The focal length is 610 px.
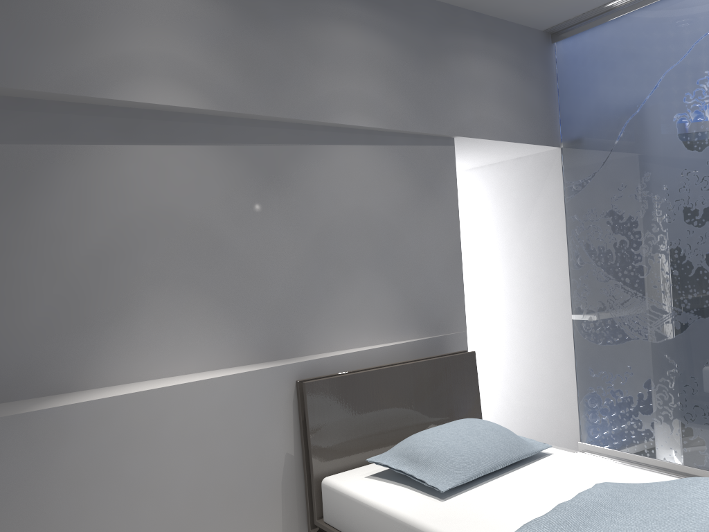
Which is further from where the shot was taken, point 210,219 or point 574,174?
point 574,174

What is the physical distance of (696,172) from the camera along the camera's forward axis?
331 centimetres

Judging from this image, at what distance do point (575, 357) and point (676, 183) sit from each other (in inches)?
49.4

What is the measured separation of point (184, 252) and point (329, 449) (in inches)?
41.2

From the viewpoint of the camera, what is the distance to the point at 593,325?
3877mm

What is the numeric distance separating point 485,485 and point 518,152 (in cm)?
245

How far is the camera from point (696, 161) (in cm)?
331

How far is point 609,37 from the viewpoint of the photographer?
369 centimetres

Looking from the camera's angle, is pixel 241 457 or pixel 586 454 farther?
pixel 586 454

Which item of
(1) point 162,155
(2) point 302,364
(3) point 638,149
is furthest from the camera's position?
(3) point 638,149

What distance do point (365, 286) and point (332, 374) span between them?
52 centimetres

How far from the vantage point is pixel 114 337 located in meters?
2.40

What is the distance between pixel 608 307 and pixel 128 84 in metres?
2.97

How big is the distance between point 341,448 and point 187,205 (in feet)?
4.08

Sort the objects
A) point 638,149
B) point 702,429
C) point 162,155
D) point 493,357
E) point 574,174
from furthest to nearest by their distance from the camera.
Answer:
point 493,357 > point 574,174 > point 638,149 > point 702,429 > point 162,155

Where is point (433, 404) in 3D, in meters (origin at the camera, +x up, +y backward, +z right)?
(-0.68, -3.01, 0.39)

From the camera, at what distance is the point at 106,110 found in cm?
242

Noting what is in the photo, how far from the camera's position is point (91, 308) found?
2356 millimetres

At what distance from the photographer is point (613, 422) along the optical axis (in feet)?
12.5

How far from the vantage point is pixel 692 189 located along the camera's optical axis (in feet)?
10.9

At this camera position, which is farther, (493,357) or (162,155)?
(493,357)

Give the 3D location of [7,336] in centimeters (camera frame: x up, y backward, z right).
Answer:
(-25, -219, -124)

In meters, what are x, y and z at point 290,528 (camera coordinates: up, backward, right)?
(-1.13, -2.64, -0.28)
